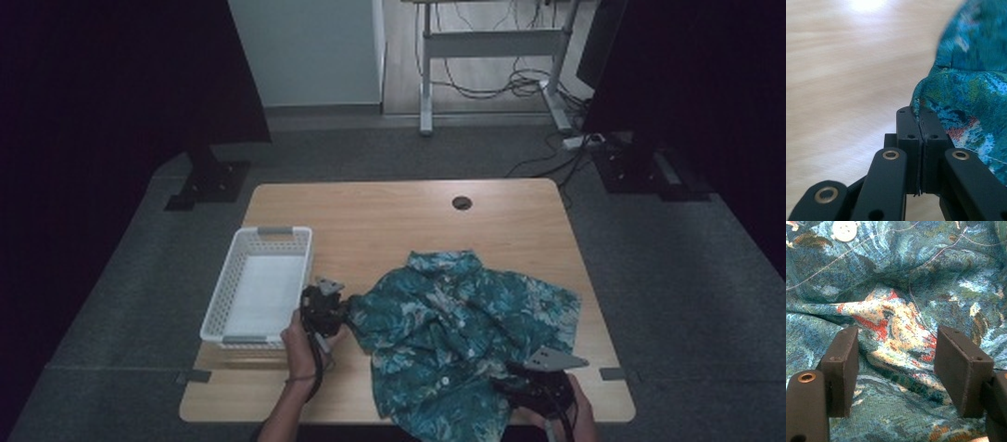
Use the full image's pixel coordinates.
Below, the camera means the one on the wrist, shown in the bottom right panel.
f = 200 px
Tell me how far into the scene the point at (988, 410) sits, measured from the camera.
A) 3.4 centimeters
B) 7.2 centimeters
C) 0.8 centimeters
D) 1.6 centimeters
Answer:
B)
Depth of the point at (979, 387) from the viewer?
A) 4.1 centimeters
B) 7.5 centimeters
Answer:
B)
I want to know how far the point at (802, 427) is from the point at (1003, 377).
A) 13.8 centimeters
B) 1.4 centimeters
C) 3.0 centimeters
D) 6.4 centimeters
Answer:
D)
Depth estimate for the point at (831, 375), please.
A) 7.1 centimeters
B) 4.7 centimeters
C) 10.7 centimeters
Answer:
A)
How much distance separates the camera from the point at (976, 388)?
A) 15.7 centimeters
B) 7.5 centimeters
Answer:
B)
The point at (1004, 378) or the point at (802, 427), farther from camera?
A) the point at (1004, 378)
B) the point at (802, 427)
Answer:
A)
Can you tell how far the point at (1003, 377) is from the camera?
A) 4.0 centimeters
B) 12.6 centimeters
C) 2.2 centimeters
D) 7.1 centimeters
Answer:
D)
Q: distance between the point at (988, 410) and the point at (1004, 378)? Give it in cm.
Answer:
1.3 centimeters
